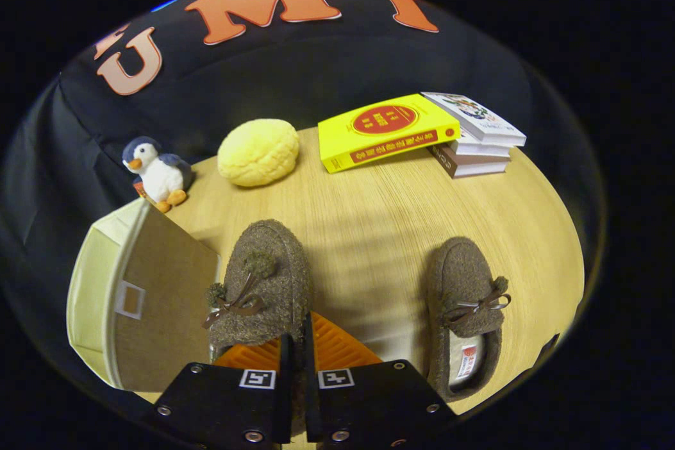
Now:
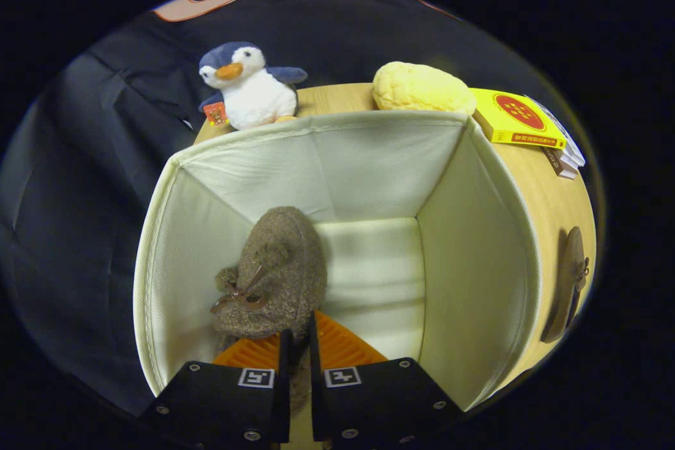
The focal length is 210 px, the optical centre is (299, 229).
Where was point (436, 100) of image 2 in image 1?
[242, 158]
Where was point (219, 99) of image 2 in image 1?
[140, 180]
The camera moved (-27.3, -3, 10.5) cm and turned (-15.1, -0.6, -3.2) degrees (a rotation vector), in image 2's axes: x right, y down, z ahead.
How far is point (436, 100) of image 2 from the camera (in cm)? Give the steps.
Same point in image 1: (242, 158)
Lens distortion: too large to triangulate
Estimated depth ≈ 18.6 cm
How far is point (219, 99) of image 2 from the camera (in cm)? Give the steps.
Same point in image 1: (140, 180)
Lens distortion: too large to triangulate
Estimated depth ≈ 27.0 cm
